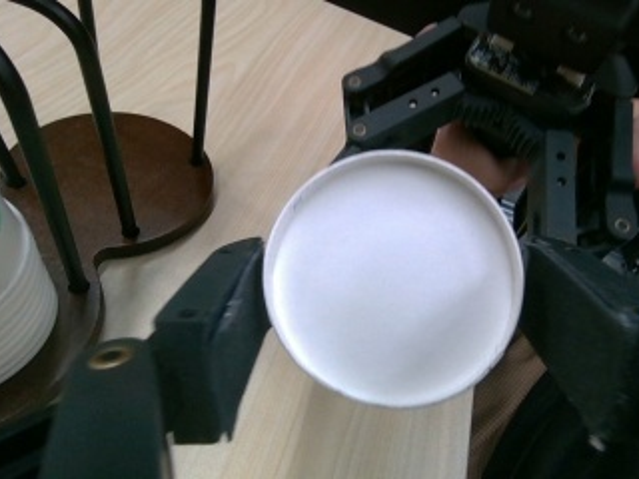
[request] How about the paper cup seen at x=392, y=270, does it exceed 0.03 metres across? Reply YES or NO.
[reply] YES
[request] Depth of the paper cup seen at x=392, y=270 from the viewer? Use metres.
[reply] 0.096 metres
